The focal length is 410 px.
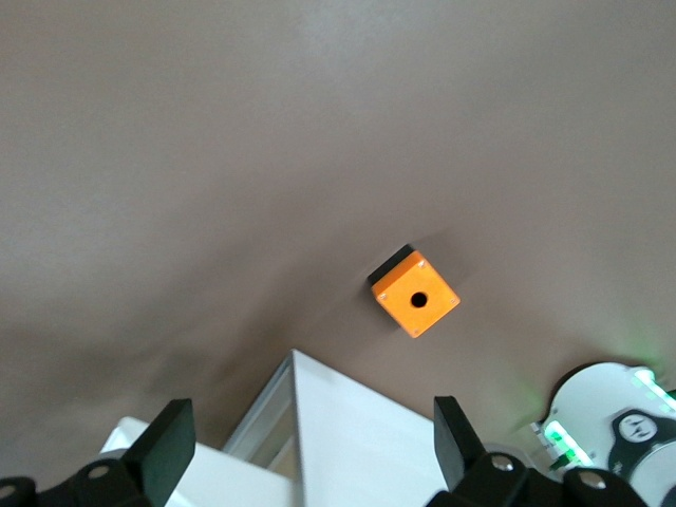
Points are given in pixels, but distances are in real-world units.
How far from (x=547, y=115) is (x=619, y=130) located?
0.334 feet

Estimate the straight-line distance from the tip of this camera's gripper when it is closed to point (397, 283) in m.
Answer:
0.325

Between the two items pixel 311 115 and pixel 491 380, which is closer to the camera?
pixel 311 115

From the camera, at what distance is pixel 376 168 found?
0.493m

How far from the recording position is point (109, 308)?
1.681ft

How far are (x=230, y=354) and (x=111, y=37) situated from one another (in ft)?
1.291

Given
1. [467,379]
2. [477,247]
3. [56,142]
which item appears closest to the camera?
[56,142]

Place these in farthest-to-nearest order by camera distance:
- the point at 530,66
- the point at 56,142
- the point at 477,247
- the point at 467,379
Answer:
the point at 467,379 > the point at 477,247 > the point at 530,66 > the point at 56,142

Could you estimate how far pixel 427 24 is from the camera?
44.6cm

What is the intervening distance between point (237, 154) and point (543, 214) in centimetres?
39.8

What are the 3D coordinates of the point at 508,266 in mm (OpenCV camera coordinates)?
(230, 16, 558)

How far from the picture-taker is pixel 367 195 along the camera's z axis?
0.502 meters

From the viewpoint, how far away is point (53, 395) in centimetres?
54.2

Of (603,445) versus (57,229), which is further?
(603,445)

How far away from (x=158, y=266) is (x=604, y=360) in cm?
66.8

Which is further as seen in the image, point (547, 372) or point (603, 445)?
point (547, 372)

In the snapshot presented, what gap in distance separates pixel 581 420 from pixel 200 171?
2.032 feet

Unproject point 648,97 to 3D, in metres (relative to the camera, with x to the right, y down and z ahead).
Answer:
(0.380, -0.195, 0.501)

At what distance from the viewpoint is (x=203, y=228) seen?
0.493 m

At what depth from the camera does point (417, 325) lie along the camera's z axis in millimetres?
500

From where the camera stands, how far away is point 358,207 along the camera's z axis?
19.93 inches

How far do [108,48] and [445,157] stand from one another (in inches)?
15.29

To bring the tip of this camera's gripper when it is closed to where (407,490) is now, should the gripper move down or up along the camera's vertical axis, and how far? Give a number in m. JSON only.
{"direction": "down", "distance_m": 0.183}

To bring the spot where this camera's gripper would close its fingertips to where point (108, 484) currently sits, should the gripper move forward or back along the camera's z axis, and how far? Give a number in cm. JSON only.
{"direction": "back", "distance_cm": 6.5}

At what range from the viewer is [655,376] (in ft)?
2.153

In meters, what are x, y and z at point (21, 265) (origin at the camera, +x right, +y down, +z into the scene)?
(-0.379, 0.012, 0.481)

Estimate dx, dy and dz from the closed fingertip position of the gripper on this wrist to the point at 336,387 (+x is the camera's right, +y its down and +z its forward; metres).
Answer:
(0.005, 0.113, 0.369)
